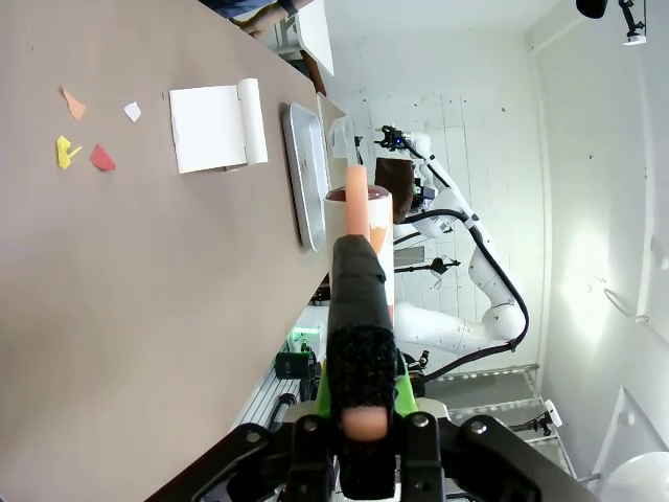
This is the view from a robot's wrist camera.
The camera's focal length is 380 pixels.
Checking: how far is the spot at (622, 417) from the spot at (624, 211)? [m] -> Approx. 1.47 m.
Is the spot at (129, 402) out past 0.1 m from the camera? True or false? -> True.
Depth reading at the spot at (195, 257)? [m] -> Approx. 0.44 m.
